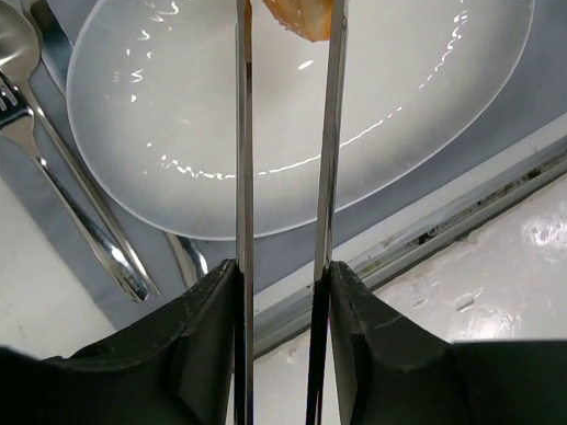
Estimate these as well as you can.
Q: From the camera's point of view, is the spot at (118, 98) or the spot at (172, 397) farther away?
A: the spot at (118, 98)
Q: Distance of the white oval plate seen at (165, 117) from camera < 5in? Reply YES or NO.
A: NO
Q: Quick one: depth of the spot at (352, 37)?
A: 11.7in
Q: How do the spot at (100, 31) and the spot at (372, 35) compare, which is closer to the camera?
A: the spot at (100, 31)
Q: If you stretched a string from the white oval plate seen at (165, 117) straight to the spot at (100, 31), how long would it be?
A: 2.4in
Q: Please tell me the depth of the spot at (94, 217) as seen from the camera.
A: 11.4in
Q: How far away from the viewer does the spot at (286, 162) sit?
A: 12.0in
